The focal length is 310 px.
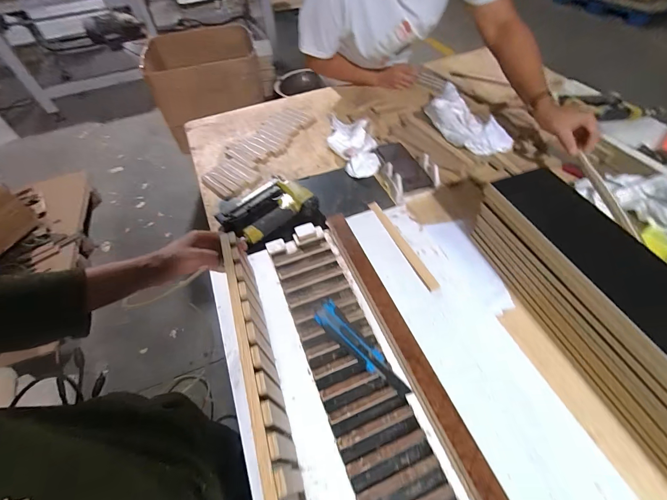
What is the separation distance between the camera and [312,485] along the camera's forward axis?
1.272 ft

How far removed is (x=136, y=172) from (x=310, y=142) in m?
1.738

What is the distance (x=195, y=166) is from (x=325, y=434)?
70.6 centimetres

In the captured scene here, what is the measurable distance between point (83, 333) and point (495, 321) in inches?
23.54

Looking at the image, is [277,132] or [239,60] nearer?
[277,132]

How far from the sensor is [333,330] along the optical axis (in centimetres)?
48.2

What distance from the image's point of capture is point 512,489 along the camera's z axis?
0.363 meters

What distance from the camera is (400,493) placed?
0.370 metres

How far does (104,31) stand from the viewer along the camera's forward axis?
2.023 metres

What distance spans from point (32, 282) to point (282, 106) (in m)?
0.816

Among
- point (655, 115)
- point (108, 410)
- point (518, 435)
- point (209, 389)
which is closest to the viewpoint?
point (108, 410)

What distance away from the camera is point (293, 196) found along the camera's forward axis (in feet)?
2.231

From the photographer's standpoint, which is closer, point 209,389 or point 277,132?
point 277,132

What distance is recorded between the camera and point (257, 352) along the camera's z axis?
1.179 feet

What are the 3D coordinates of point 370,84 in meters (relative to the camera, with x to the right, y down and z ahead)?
(0.122, -0.551, 1.017)

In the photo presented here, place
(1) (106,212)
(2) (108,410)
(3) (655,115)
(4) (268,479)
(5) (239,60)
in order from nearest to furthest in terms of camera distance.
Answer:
1. (4) (268,479)
2. (2) (108,410)
3. (3) (655,115)
4. (5) (239,60)
5. (1) (106,212)

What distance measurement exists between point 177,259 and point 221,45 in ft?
4.882

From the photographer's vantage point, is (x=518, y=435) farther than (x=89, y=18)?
No

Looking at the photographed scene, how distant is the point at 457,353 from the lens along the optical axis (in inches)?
18.58

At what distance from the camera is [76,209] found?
1.882m

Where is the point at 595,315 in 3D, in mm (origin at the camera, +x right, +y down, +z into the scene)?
(379, 95, 444)

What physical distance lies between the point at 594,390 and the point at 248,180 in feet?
2.515

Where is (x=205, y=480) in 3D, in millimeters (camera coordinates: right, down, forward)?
(-144, 259, 344)
